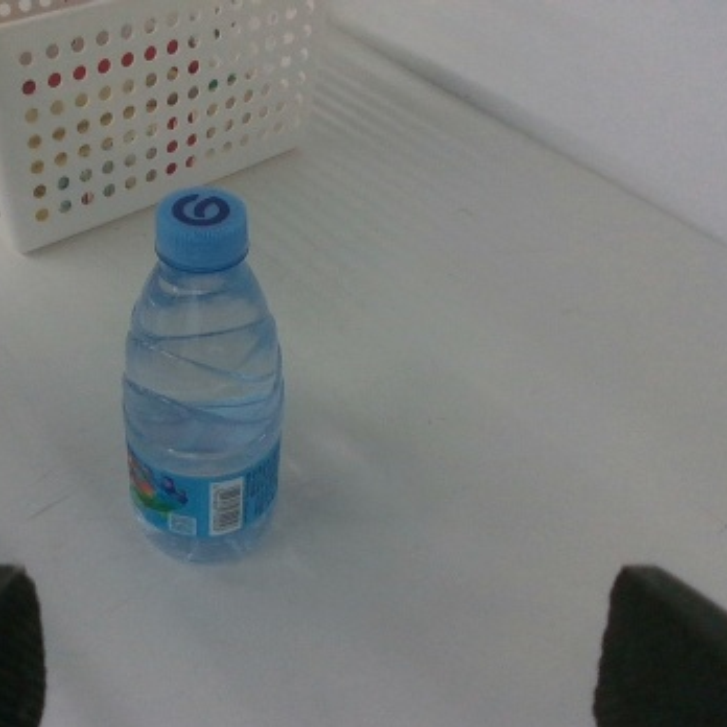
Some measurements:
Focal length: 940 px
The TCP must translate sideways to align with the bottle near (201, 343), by 3 cm to the left.
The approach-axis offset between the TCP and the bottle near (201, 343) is 21 cm.
